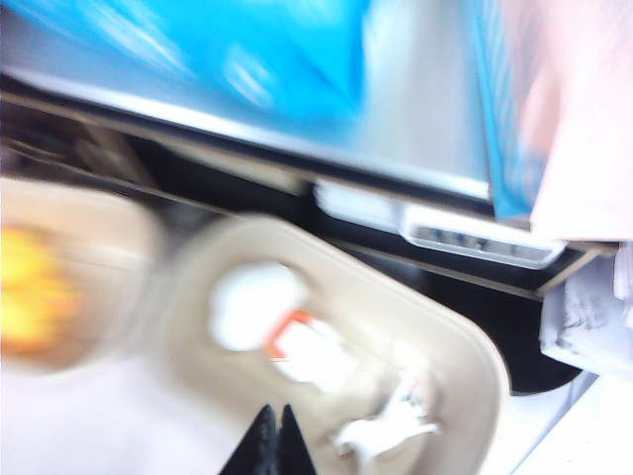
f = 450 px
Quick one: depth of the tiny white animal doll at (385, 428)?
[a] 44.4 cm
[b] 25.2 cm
[b]
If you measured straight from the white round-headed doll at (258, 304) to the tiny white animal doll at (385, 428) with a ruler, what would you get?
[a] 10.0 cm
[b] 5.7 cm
[a]
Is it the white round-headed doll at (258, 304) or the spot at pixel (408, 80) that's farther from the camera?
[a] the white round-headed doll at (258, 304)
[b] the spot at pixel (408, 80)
[a]
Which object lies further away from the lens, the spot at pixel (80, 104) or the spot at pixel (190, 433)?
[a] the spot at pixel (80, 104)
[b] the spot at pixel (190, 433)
[b]
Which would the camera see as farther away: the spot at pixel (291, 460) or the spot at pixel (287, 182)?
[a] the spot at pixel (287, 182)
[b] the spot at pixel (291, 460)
[a]
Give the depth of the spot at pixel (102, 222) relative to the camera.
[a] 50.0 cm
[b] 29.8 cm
[b]
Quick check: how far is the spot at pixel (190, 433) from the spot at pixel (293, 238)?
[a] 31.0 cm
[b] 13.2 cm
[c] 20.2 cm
[b]
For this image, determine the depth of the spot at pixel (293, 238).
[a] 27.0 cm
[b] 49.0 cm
[a]
